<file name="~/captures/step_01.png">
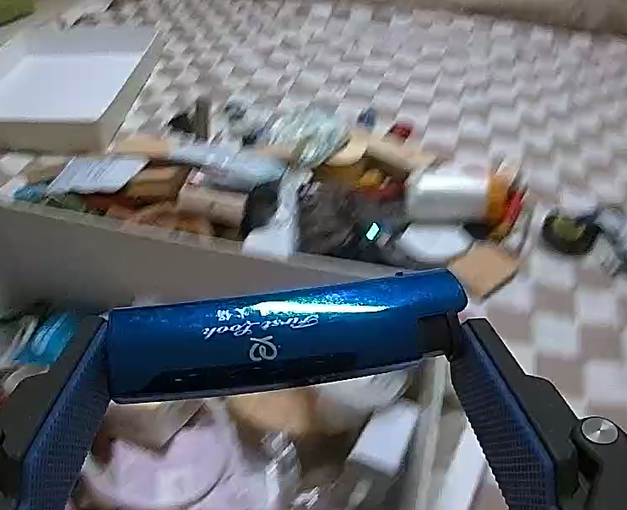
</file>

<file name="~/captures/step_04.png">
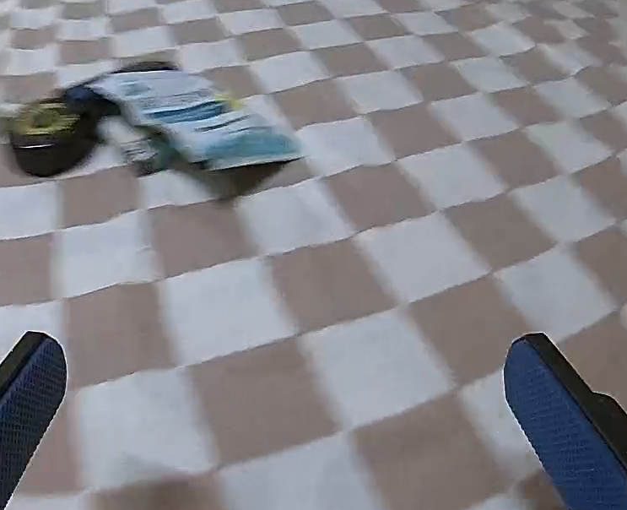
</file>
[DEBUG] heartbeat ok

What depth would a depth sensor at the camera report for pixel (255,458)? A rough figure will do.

0.15 m.

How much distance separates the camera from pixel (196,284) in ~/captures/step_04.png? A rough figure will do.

0.19 m.

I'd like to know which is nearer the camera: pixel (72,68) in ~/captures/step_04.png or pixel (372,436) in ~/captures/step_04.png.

Pixel (372,436) in ~/captures/step_04.png.

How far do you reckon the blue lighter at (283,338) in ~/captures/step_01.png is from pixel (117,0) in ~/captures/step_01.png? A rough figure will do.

1.11 m.

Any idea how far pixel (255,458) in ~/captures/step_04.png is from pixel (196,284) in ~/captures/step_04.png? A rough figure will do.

0.07 m.

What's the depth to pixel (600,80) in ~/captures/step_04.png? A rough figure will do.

0.30 m.

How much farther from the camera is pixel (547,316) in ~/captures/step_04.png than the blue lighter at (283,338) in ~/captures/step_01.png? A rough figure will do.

0.08 m.

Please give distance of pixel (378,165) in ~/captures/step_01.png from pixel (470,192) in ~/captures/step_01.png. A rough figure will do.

0.11 m.

